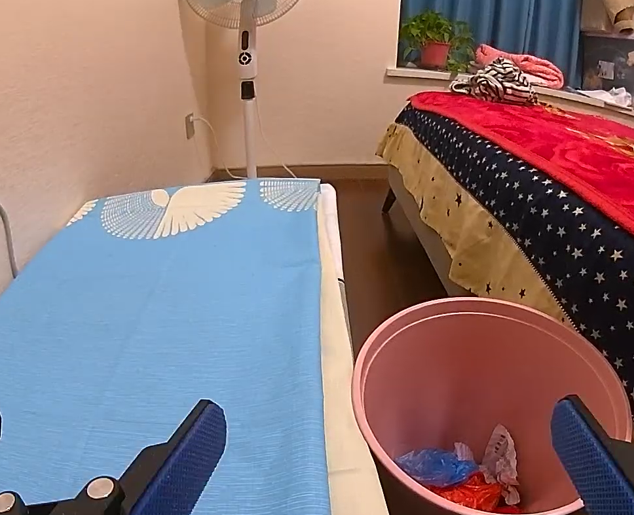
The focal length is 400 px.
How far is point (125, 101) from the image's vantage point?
0.850m

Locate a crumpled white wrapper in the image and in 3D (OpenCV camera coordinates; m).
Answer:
[502, 453], at (0.224, 0.243, 0.416)

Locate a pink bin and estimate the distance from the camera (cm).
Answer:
(492,381), 41.7 cm

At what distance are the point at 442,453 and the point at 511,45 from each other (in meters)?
2.379

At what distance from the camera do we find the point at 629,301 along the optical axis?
274mm

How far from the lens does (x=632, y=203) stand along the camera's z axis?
321 millimetres

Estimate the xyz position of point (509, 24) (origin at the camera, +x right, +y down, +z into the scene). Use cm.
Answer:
(106.3, -143.4, 191.4)

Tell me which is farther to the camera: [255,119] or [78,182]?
[255,119]

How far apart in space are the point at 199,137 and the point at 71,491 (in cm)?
146.3

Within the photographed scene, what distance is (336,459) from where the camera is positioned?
0.788 ft

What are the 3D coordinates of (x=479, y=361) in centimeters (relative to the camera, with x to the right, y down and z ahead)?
(18.0, 11.6, 41.5)

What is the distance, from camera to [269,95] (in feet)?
5.147

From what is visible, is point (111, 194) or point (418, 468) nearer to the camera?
point (418, 468)

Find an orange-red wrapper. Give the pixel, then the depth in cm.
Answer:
[469, 496], 36.4 cm

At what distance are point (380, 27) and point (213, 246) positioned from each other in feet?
4.509

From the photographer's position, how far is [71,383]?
0.310 metres

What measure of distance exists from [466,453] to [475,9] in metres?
2.379

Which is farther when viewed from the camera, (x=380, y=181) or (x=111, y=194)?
(x=380, y=181)

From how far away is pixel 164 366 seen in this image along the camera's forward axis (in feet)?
1.084

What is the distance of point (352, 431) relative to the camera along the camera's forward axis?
26.4 cm

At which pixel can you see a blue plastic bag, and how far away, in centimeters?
[437,466], 40.4 centimeters
